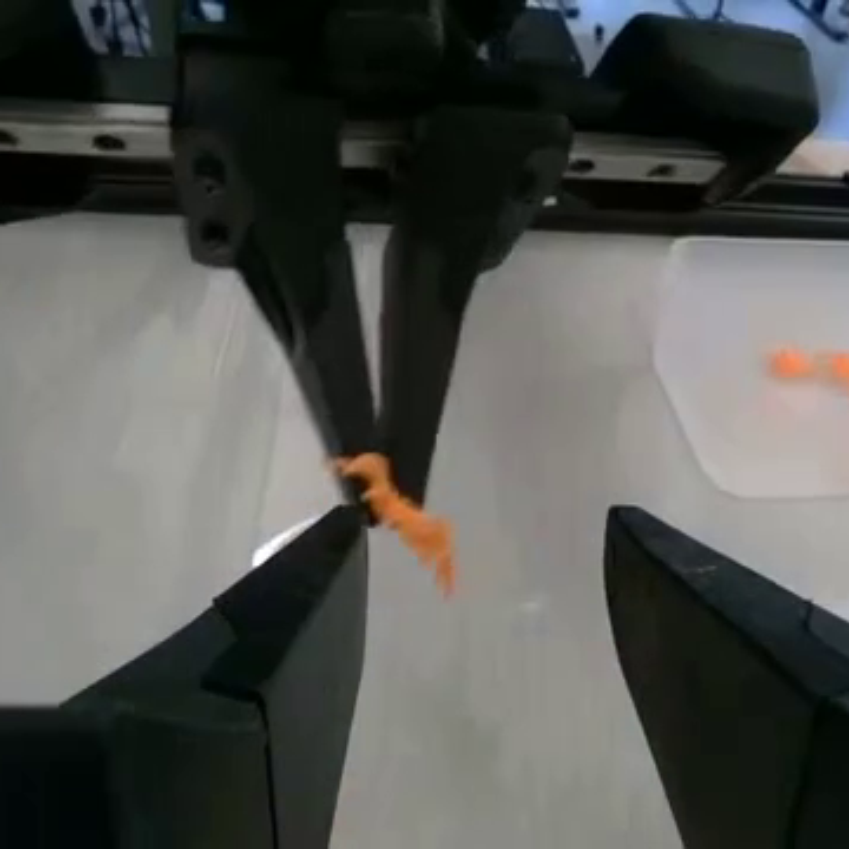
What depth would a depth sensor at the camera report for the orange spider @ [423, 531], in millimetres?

136mm

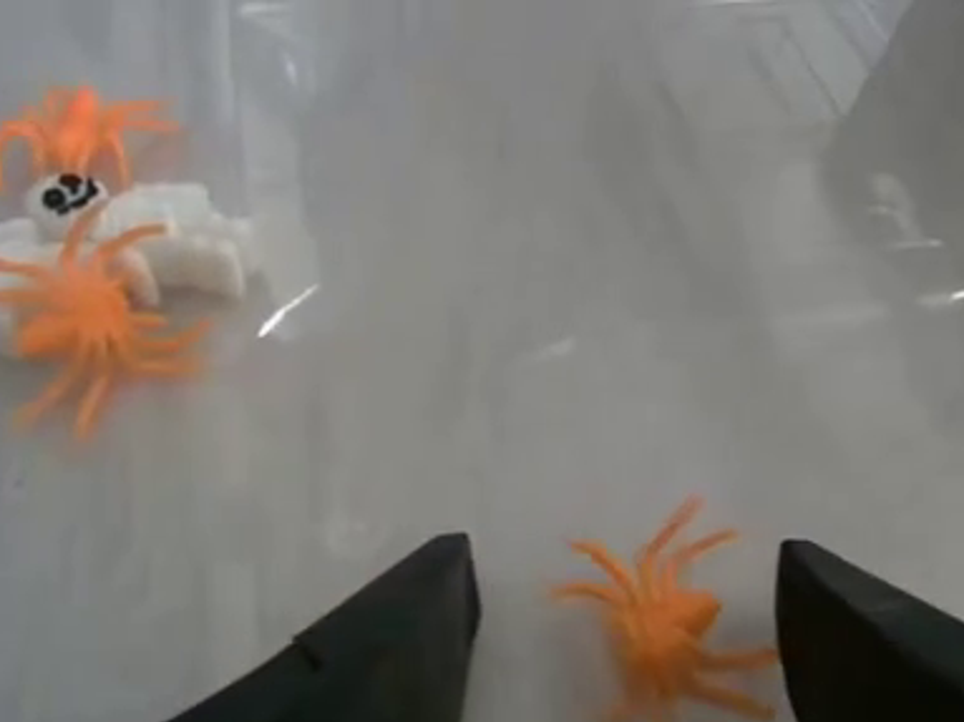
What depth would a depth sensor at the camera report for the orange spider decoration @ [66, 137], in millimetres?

137mm

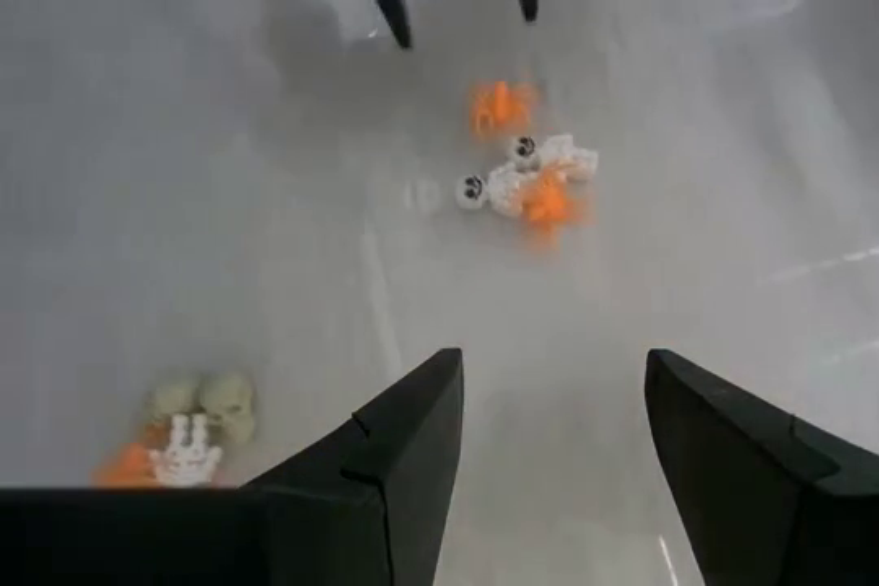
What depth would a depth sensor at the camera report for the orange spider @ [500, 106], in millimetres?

215mm

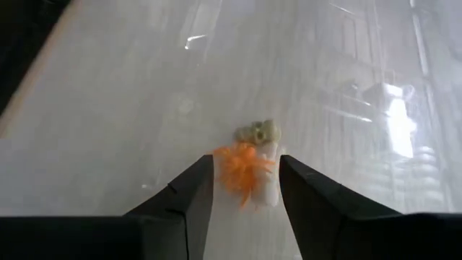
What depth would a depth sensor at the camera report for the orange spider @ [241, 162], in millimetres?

125mm

